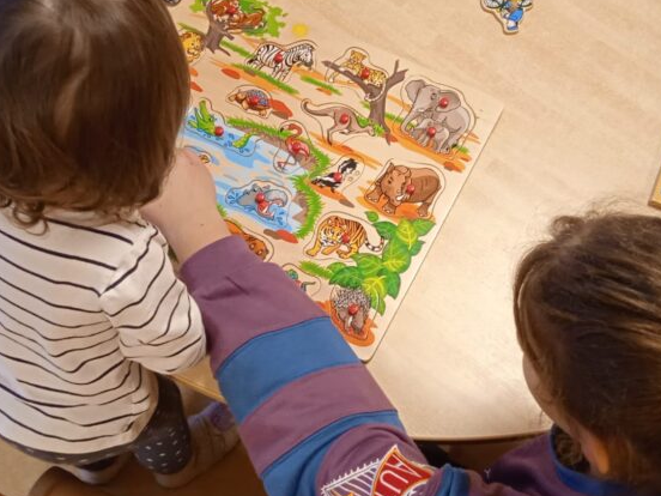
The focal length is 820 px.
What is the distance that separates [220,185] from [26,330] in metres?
0.22

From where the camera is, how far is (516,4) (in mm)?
904

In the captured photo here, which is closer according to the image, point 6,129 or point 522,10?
point 6,129

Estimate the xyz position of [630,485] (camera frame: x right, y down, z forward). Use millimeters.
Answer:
(214, 169, 572)

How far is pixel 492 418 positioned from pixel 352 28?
1.45 feet

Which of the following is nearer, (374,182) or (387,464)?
(387,464)

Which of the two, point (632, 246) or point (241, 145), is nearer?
point (632, 246)

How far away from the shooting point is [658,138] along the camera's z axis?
2.76 ft

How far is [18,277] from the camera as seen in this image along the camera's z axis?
27.3 inches

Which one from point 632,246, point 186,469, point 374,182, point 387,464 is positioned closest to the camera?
point 632,246

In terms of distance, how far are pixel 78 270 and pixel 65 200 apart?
7 centimetres

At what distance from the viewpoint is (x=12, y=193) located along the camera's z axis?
617 millimetres

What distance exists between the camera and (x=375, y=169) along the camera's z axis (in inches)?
32.6

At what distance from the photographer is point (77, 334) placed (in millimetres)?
741

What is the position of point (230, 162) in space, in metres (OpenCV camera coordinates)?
(-0.10, -0.09, 0.84)

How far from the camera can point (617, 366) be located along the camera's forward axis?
0.50 meters

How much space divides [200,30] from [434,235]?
1.13 ft

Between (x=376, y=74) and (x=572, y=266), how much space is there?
0.41m

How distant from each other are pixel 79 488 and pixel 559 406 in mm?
595

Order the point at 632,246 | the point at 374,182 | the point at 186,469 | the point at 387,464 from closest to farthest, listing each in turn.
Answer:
the point at 632,246, the point at 387,464, the point at 374,182, the point at 186,469

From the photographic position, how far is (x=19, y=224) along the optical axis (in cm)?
66

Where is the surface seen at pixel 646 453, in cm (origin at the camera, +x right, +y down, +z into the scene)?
(21, 14, 53)

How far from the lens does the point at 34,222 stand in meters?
0.65
